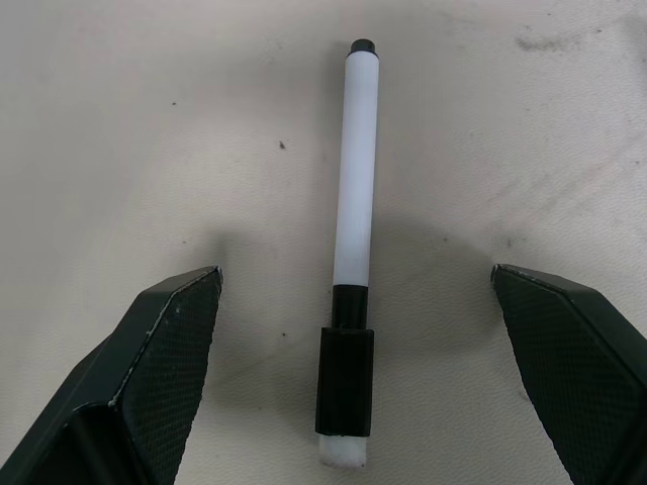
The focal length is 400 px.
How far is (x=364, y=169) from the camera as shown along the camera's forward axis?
10.8 centimetres

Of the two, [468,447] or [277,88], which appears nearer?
[468,447]

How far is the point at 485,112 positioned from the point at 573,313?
68 millimetres

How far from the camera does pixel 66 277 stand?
4.52 inches

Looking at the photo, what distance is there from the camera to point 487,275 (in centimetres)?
10.5

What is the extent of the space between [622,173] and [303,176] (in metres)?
0.088

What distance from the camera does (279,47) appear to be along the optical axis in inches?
4.86

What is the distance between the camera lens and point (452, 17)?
4.77 inches

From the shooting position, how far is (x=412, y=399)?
0.325ft

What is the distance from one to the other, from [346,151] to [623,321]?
0.240ft

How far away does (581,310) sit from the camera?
6.9 cm

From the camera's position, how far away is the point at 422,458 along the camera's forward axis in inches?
3.78

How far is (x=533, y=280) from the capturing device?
0.271 feet

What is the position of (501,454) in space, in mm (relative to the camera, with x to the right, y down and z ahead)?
(43, 51, 95)

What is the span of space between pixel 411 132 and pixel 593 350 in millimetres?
73

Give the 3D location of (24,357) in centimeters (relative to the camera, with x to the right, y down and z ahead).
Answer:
(-8.5, 3.2, 11.1)

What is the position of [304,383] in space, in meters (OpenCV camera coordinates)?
(-0.005, 0.036, 0.102)

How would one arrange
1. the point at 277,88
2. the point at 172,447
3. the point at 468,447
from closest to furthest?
the point at 172,447
the point at 468,447
the point at 277,88

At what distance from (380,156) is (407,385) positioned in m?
0.062

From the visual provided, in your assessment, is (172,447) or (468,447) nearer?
(172,447)

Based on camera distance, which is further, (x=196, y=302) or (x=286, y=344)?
(x=286, y=344)

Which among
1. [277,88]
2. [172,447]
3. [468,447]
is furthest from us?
[277,88]

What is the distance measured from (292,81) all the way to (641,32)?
0.341 feet
